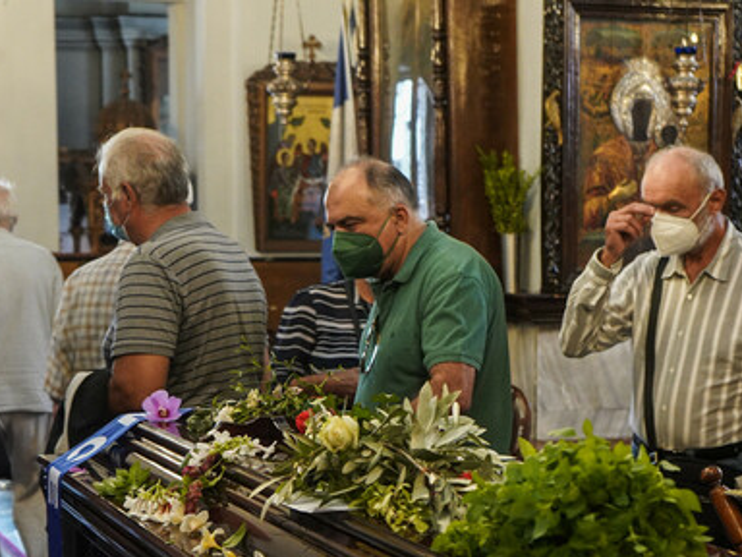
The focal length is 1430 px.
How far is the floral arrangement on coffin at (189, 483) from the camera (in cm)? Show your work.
Edge pixels: (116, 505), (273, 447)
Real span ~ 32.0 cm
Span in pixels = sqrt((273 - 116)**2 + (505 - 447)**2) = 167 px
Distance from the camera = focal length * real span / span in pixels = 1430 * 32.0 / 167 = 274.0 cm
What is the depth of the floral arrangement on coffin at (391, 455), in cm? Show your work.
Edge pixels: (278, 464), (506, 464)
Real span ~ 34.7 cm
Span in pixels = 506 - 278 = 228 px
Distance from the camera = focal length * real span / span in pixels = 1430 * 34.7 / 228 = 217.6 cm
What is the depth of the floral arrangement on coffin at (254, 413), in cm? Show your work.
Edge pixels: (191, 439), (327, 392)
Real span ~ 30.8 cm
Span in pixels = sqrt((327 - 191)**2 + (439 - 392)**2) = 144 px
Distance from the camera = focal length * real span / span in pixels = 1430 * 30.8 / 144 = 305.9 cm
